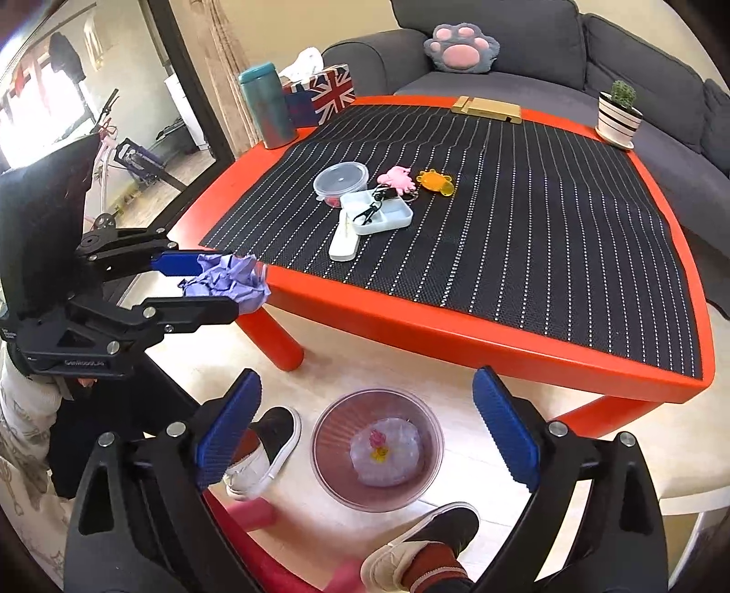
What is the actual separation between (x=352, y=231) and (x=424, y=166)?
5.47 inches

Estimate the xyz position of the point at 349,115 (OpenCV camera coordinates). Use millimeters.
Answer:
(-30, -348, 464)

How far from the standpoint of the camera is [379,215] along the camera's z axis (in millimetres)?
245

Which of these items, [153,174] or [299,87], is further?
[153,174]

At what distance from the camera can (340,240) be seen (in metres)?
0.245

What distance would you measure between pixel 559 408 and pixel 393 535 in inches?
18.72

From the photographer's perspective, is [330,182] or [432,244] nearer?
[432,244]

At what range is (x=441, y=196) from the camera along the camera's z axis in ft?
0.893

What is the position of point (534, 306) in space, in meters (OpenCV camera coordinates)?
(0.127, 0.008, 0.184)

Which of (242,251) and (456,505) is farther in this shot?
(456,505)

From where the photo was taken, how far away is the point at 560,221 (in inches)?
8.87

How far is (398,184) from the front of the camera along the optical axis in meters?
0.278

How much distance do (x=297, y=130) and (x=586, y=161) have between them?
505 millimetres

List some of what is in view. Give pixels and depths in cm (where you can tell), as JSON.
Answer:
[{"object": "bin", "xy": [330, 478], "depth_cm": 38.7}, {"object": "white case", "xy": [345, 241], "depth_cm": 24.2}, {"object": "red table", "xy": [456, 329], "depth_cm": 18.7}, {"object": "clear round container", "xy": [341, 180]}, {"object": "white tray", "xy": [392, 216], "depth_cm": 24.2}]

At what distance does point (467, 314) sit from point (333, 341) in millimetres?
578

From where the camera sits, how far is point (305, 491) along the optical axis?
524mm

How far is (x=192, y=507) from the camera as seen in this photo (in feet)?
0.132

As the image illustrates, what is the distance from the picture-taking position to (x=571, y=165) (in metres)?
0.277
